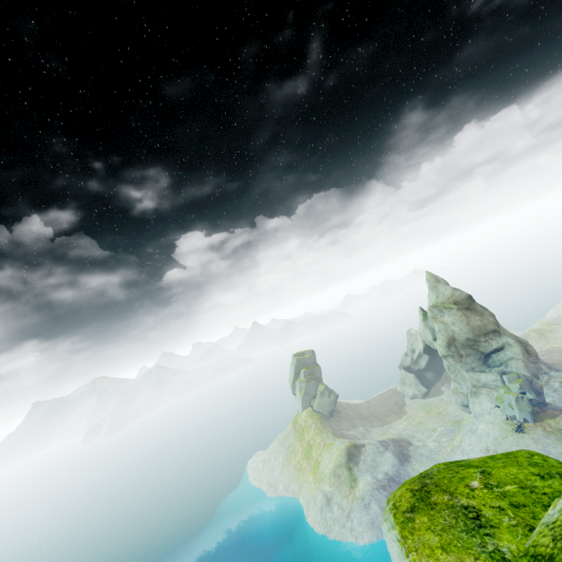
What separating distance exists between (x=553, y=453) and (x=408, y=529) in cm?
6208

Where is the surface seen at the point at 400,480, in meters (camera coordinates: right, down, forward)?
(21.19, 35.75, 53.13)

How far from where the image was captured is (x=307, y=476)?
65.4 meters

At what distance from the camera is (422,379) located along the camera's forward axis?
77.6m

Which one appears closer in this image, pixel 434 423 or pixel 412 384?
pixel 434 423

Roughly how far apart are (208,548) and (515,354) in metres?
76.8

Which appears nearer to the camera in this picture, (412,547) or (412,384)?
(412,547)

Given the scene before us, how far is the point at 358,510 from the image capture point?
1972 inches

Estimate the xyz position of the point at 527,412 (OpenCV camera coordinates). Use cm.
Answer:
(3987, 2149, 4898)

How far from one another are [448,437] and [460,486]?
72700mm

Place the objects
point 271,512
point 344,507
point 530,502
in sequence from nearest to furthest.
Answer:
point 530,502 < point 344,507 < point 271,512

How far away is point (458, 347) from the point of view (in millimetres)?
61911

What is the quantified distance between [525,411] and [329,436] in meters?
37.5

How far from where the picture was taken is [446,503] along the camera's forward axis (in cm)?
201

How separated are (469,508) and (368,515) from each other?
61525 mm

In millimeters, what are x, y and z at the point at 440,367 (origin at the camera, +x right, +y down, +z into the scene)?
(41552, 23051, 79189)

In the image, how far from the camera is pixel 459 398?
6279 centimetres

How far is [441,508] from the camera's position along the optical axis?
2000mm

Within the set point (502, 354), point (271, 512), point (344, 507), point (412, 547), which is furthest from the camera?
point (271, 512)

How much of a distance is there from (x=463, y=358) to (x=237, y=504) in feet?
209

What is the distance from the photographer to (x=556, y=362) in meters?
68.8

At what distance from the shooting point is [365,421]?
75837 millimetres
